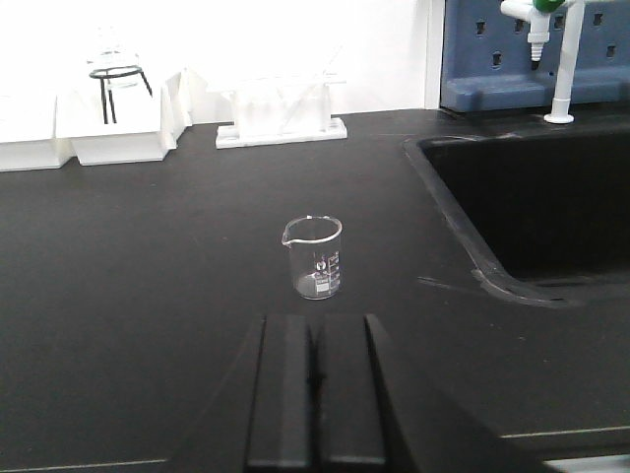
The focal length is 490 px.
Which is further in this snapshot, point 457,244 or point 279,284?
point 457,244

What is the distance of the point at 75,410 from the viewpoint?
1.073 feet

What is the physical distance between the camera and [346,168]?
2.270 ft

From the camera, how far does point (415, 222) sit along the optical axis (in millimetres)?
533

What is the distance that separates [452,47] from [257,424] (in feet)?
2.969

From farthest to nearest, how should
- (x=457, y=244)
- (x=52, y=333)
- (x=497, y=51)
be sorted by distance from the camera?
(x=497, y=51) → (x=457, y=244) → (x=52, y=333)

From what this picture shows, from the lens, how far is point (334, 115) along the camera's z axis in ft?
3.119

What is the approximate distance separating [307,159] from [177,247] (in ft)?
0.931

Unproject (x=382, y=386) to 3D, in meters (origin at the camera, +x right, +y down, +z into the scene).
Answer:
(0.013, 0.030, 0.089)

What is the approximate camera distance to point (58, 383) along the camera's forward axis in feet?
1.151

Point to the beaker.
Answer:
[315, 258]

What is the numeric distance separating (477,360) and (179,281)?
26.9 centimetres

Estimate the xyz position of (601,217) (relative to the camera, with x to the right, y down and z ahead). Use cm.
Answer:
(47.9, -0.6, 82.1)

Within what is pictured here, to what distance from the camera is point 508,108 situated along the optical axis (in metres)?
0.855

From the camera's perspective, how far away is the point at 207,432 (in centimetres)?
7.9

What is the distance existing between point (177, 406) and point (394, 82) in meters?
0.761

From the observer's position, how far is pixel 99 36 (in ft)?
2.499

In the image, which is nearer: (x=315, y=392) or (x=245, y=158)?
(x=315, y=392)
